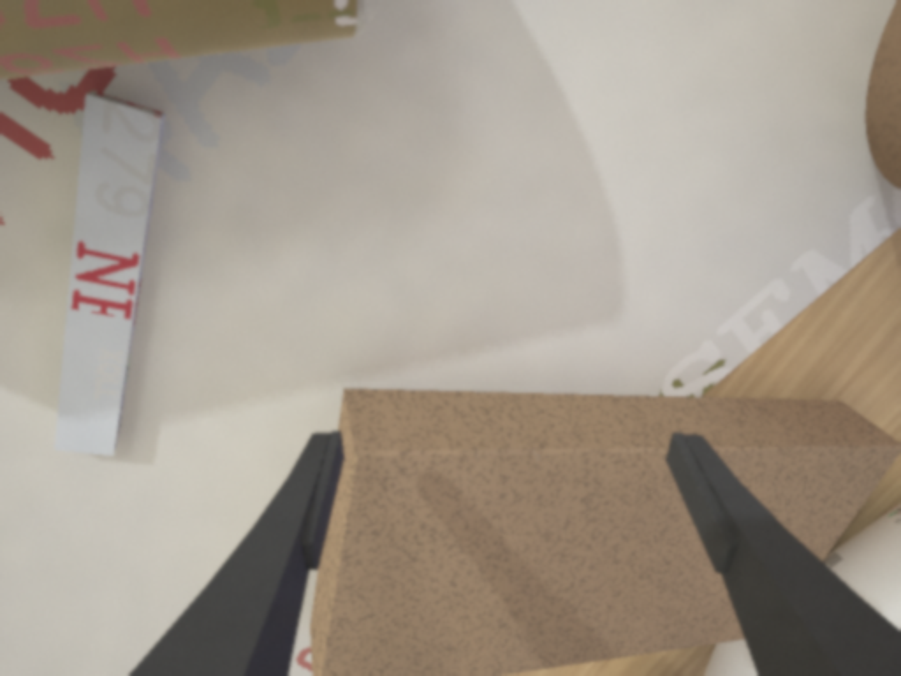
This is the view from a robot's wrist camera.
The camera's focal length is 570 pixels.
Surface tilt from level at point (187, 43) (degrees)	68
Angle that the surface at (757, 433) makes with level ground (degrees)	90
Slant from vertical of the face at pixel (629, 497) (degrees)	90
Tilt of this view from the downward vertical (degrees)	34
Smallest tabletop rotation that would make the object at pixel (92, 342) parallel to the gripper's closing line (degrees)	69
